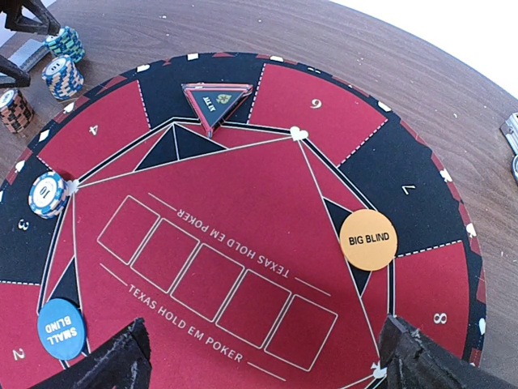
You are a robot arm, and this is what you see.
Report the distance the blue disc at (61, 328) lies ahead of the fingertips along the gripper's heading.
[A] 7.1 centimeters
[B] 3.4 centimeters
[B] 3.4 centimeters
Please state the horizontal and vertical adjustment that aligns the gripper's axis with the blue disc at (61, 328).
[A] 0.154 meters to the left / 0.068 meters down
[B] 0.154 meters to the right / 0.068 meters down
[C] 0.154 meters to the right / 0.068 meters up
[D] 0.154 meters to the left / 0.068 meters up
[A] 0.154 meters to the left / 0.068 meters down
